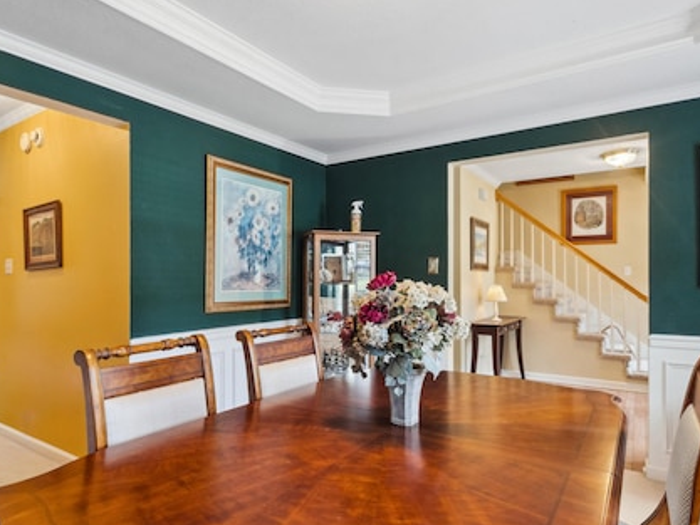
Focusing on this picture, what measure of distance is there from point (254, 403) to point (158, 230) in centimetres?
169

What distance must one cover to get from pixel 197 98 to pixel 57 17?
1.02m

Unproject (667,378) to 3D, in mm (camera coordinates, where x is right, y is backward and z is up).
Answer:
(1968, -3035, -728)

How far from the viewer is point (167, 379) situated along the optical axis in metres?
1.59

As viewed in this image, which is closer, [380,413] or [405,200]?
[380,413]

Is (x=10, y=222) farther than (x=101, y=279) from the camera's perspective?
Yes

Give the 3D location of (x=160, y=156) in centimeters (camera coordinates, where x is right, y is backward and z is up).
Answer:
(-122, -305, 67)

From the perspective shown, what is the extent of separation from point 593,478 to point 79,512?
1.16m

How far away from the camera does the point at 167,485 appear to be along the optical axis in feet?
3.46

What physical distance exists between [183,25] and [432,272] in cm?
255

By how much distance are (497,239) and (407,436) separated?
504 cm

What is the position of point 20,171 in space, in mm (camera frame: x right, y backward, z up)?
(-2667, -3801, 728)

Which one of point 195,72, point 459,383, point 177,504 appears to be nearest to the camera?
point 177,504

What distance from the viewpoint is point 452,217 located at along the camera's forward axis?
3.99m

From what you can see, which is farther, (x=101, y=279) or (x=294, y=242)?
(x=294, y=242)

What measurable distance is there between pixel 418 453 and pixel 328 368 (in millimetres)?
2520

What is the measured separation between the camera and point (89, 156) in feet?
10.5

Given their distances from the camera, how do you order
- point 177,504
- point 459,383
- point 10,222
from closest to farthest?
point 177,504, point 459,383, point 10,222

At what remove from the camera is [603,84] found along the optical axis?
9.74 feet

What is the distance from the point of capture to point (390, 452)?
1.31 metres

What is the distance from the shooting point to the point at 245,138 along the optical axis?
3680 millimetres

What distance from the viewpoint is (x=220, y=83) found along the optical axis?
2849 mm

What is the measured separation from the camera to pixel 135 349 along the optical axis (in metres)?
1.54
